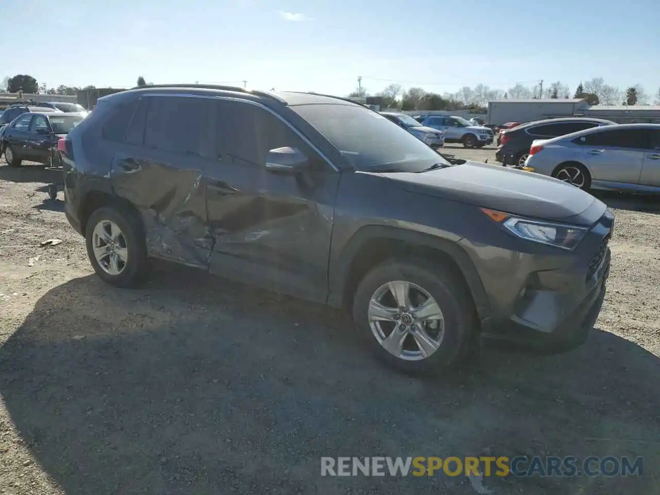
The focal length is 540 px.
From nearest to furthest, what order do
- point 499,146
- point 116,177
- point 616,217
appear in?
point 116,177, point 616,217, point 499,146

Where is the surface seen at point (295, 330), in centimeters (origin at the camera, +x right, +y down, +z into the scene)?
(-28, 68, 441)

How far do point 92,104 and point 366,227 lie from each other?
124 ft

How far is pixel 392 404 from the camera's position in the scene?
3361 millimetres

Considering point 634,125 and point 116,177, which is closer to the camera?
point 116,177

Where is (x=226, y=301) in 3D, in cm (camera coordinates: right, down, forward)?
(-96, 50, 502)

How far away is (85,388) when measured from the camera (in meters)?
3.51

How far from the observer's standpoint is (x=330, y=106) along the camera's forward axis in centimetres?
459

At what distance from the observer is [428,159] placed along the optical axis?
14.5 ft

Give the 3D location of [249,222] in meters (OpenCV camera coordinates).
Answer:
(-0.62, -0.19, 4.18)

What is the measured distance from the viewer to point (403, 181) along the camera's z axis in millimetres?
3598

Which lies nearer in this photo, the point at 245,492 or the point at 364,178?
the point at 245,492

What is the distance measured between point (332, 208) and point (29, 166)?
1501 centimetres

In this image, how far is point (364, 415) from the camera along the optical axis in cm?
325

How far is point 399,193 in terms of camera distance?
11.6 feet

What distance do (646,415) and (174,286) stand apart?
4.10m

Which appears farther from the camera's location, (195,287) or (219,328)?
(195,287)

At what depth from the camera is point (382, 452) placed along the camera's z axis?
2910 millimetres

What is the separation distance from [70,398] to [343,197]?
2172 mm

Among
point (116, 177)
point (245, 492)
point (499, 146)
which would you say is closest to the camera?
point (245, 492)

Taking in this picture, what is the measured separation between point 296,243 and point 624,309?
3.11m

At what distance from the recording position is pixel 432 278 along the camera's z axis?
339 cm

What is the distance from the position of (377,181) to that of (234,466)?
1973 mm
